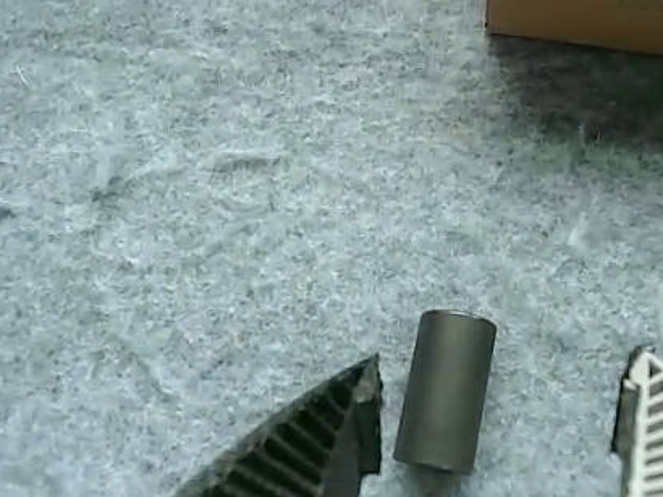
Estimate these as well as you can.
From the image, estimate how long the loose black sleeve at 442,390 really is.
About 34 millimetres.

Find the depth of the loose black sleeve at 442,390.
About 157 millimetres.

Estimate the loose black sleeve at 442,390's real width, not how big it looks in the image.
About 17 millimetres.

